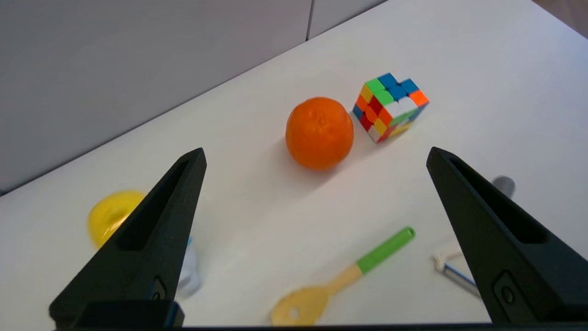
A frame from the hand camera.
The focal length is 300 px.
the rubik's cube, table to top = 6 centimetres.
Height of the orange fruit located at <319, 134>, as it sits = 7 centimetres.
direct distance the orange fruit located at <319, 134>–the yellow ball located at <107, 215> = 19 centimetres.
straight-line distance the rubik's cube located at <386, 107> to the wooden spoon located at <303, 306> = 22 centimetres.
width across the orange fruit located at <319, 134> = 7 centimetres.
